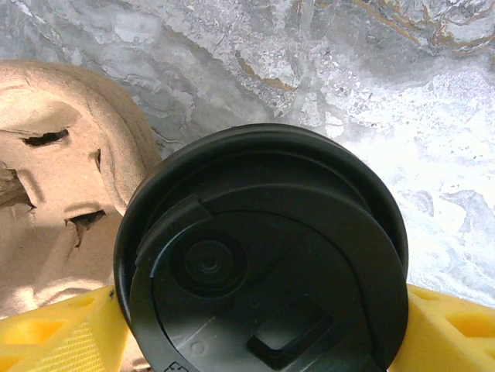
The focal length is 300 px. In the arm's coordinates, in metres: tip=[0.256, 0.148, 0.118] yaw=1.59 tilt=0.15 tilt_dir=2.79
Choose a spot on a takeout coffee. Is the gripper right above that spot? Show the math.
Takeout coffee: pixel (263, 256)
Where the gripper would land: (251, 300)
Gap right in the image ≈ 0.002 m
Gap up in the image ≈ 0.024 m
Image right, in the arm's axes = (cos(yaw), sin(yaw)) = (cos(1.59), sin(1.59)) = (-0.019, 1.000)
Image up, in the arm's axes = (-sin(yaw), cos(yaw)) = (-1.000, -0.019)
Move = gap right × image right + gap up × image up = 0.002 × (-0.019, 1.000) + 0.024 × (-1.000, -0.019) = (-0.024, 0.002) m
Goal = tip + move = (0.256, 0.148) + (-0.024, 0.002) = (0.232, 0.150) m
Length of the move = √((-0.024)² + 0.002²) = 0.024 m
Lined up (within 0.02 m)? 0.024 ≥ 0.02, so no
